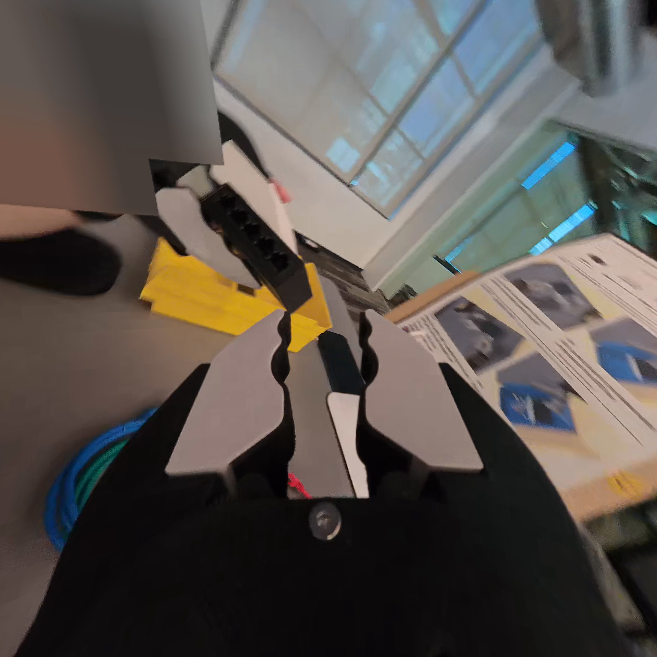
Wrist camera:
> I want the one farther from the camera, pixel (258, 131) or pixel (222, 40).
pixel (258, 131)
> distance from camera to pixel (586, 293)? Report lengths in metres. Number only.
0.38
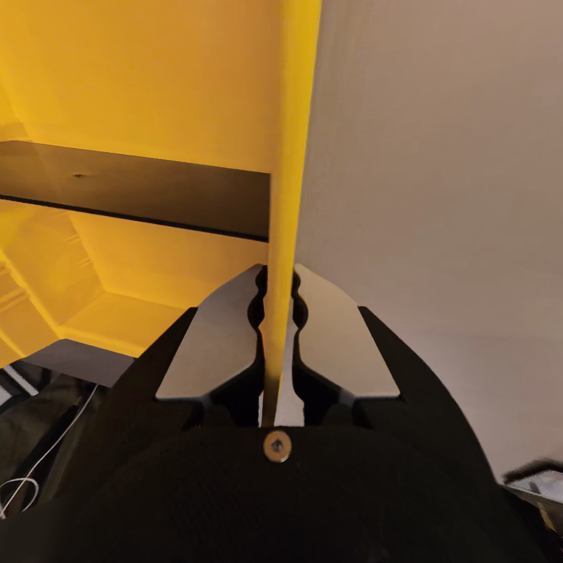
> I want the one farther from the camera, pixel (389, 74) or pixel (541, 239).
pixel (541, 239)
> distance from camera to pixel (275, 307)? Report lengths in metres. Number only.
0.08
